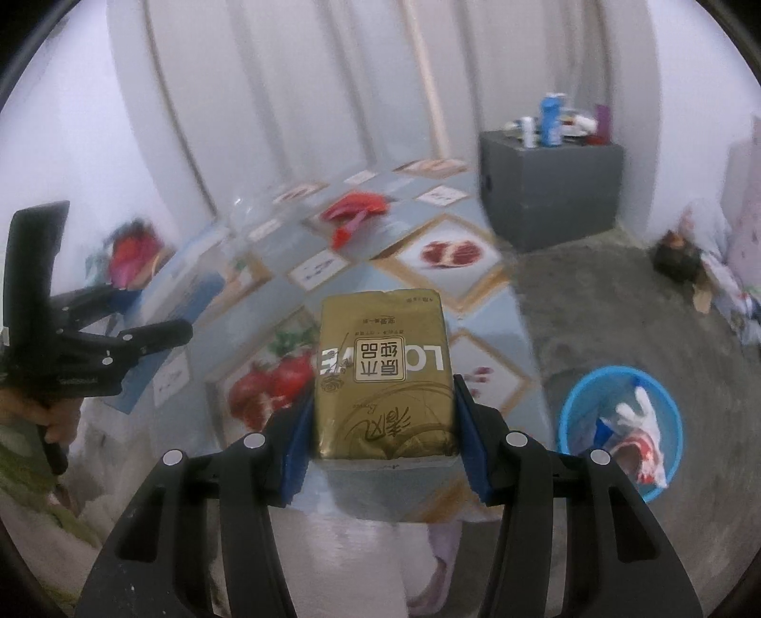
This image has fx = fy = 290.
depth check: the blue bin vs the grey cabinet, which is farther
The grey cabinet is the farther one.
Looking at the picture, what's the actual width of the gold tissue pack?
About 5 cm across.
How far is the gold tissue pack from me, looking through this camera?
Roughly 10 cm.
